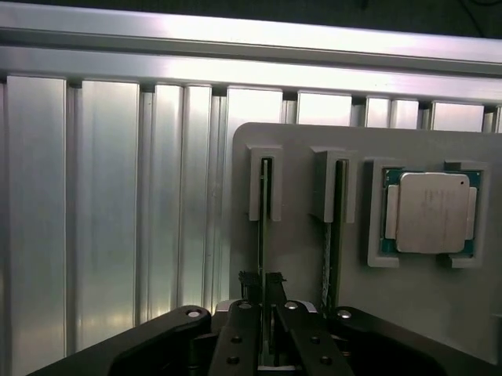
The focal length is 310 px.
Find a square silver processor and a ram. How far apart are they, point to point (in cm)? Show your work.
Square silver processor: at (429, 211), depth ≈ 16.1 cm
Ram: at (265, 235), depth ≈ 14.9 cm
Gap across the image ≈ 8.7 cm
Depth gap = 16.1 − 14.9 = 1.2 cm
Straight-line distance = √(gap across the image² + depth gap²) = √(8.7² + 1.2²) = 8.8 cm
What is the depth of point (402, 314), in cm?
17.9
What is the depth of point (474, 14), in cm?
102.5
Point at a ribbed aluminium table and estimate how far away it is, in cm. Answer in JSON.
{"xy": [110, 218], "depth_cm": 17.6}
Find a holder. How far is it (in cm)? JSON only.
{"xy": [328, 188], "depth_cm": 15.1}
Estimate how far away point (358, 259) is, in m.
0.174
